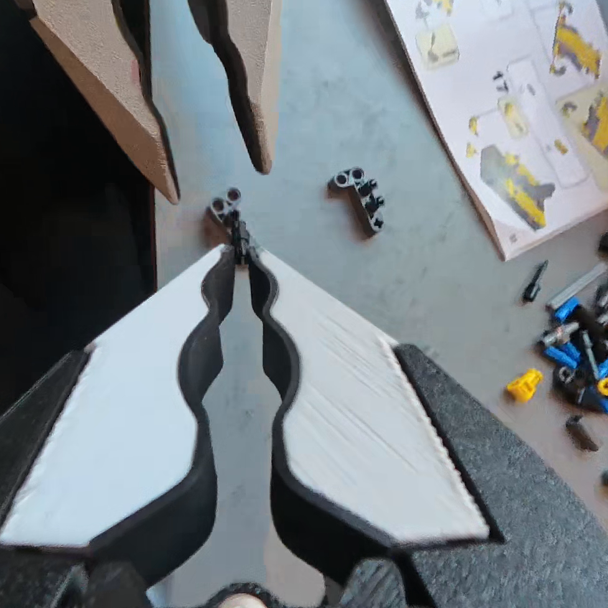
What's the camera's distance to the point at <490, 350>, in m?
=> 0.245 meters
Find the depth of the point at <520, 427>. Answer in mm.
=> 243 millimeters
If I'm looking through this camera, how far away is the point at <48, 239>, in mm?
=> 319 millimeters
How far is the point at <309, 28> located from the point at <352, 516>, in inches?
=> 9.3 inches
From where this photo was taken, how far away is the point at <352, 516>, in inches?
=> 2.7 inches
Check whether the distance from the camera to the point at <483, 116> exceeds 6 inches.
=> yes
